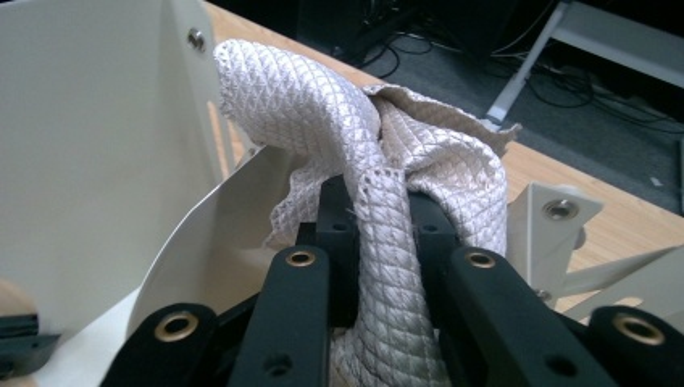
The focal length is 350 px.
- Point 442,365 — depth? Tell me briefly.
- The camera is 7.2 cm from point 442,365.
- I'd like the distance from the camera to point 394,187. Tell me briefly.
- Roughly 8.1 cm.
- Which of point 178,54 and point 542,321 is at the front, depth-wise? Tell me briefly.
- Point 542,321 is closer.
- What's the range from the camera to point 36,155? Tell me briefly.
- That's 13.8 cm.
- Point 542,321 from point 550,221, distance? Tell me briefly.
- Straight line: 7.0 cm.
